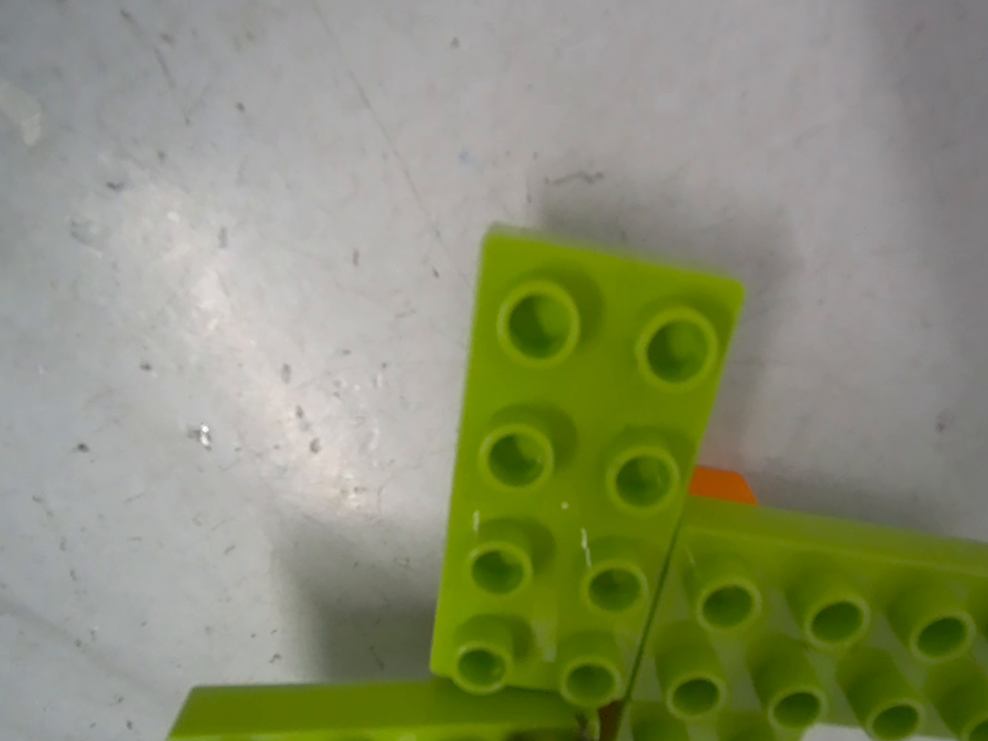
* **measured depth of the green brick @ 883,631:** 9.2 centimetres
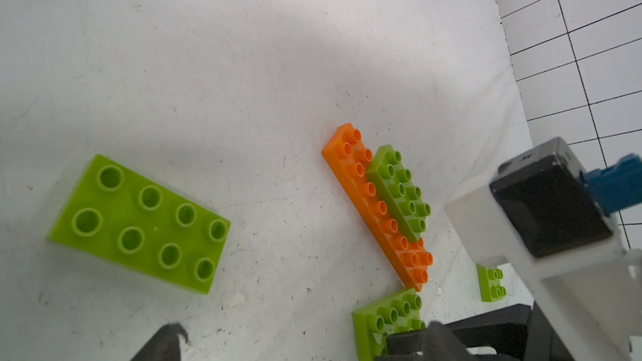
* **measured depth of the green brick @ 388,175:** 23.5 centimetres
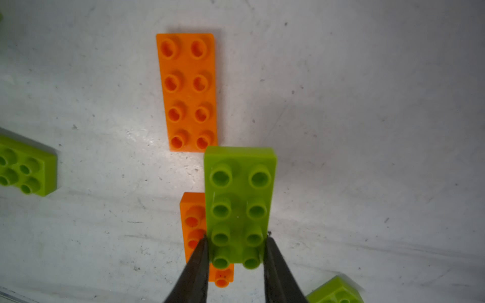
* **measured depth of the lime brick @ 336,292:** 15.2 centimetres
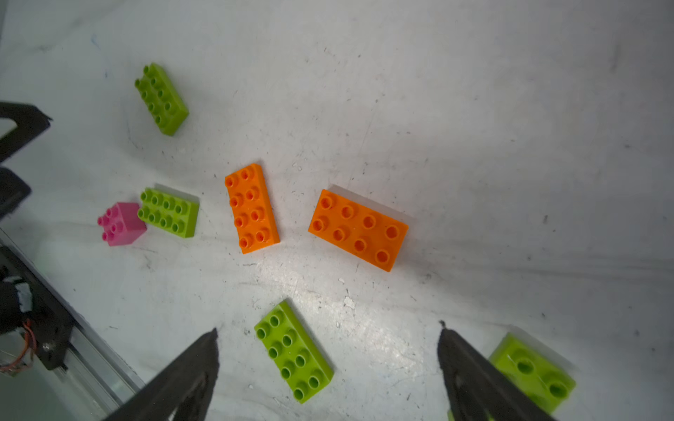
* **measured depth of the orange brick @ 347,224:** 16.4 centimetres
